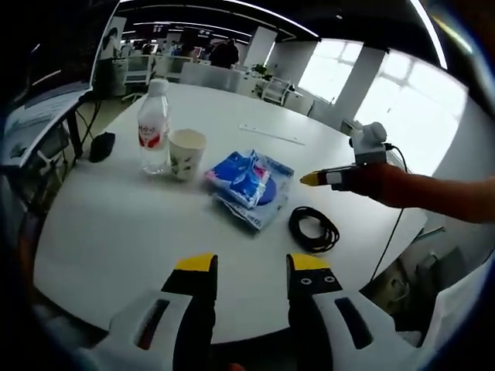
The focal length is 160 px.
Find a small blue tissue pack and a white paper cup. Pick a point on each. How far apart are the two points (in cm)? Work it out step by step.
Small blue tissue pack: at (251, 182), depth ≈ 32.4 cm
White paper cup: at (188, 142), depth ≈ 27.8 cm
Offset across the image ≈ 13.7 cm
Depth offset = 32.4 - 27.8 = 4.6 cm
Total distance = √(offset across the image² + depth offset²) = √(13.7² + 4.6²) = 14.5 cm
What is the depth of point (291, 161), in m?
0.494
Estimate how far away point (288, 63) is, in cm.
420.8
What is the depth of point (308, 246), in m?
0.264
